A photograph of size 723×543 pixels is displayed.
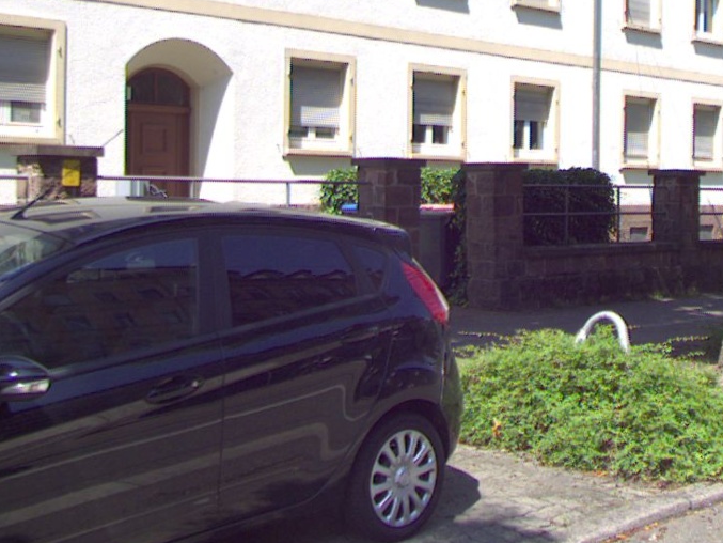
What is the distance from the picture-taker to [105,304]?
4.66 meters

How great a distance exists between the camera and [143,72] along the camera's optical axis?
16355 millimetres

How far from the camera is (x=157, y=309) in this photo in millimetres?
4384

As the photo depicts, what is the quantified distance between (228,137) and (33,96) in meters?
3.14

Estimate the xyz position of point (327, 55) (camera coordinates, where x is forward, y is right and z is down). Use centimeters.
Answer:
(1761, -57, -350)

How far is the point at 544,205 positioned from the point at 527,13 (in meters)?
8.76

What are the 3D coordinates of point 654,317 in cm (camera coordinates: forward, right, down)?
(1141, 314, 48)

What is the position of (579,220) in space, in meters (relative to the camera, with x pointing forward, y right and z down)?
(13.68, 2.82, -0.64)

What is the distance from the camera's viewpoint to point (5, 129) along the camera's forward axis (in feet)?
47.3

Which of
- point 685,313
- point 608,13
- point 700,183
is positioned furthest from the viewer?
point 608,13

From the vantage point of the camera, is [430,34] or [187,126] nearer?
[187,126]

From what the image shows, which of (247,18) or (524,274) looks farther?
(247,18)

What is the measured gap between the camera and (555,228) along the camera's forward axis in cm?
1330

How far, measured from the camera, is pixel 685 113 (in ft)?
80.1

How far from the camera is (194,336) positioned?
527cm

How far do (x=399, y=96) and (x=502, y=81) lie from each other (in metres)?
2.71

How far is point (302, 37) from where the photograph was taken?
17.3 m

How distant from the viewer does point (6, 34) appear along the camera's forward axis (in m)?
14.3

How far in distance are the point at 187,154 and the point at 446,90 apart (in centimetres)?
542

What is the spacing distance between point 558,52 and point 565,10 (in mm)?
889

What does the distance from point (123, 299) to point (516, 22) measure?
672 inches

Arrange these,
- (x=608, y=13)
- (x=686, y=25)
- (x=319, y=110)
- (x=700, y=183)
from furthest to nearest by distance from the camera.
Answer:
(x=686, y=25) > (x=608, y=13) > (x=319, y=110) > (x=700, y=183)

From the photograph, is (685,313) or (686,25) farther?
(686,25)
